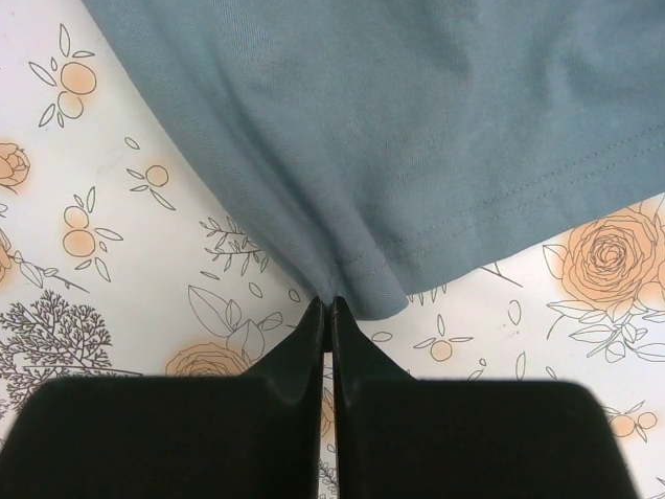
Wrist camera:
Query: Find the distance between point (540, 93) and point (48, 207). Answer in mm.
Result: 187 mm
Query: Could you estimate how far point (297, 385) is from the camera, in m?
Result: 0.073 m
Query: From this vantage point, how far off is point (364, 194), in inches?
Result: 6.0 in
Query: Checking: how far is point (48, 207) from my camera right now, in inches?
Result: 6.2 in
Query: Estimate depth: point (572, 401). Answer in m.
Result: 0.033 m
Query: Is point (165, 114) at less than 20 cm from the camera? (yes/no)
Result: Yes
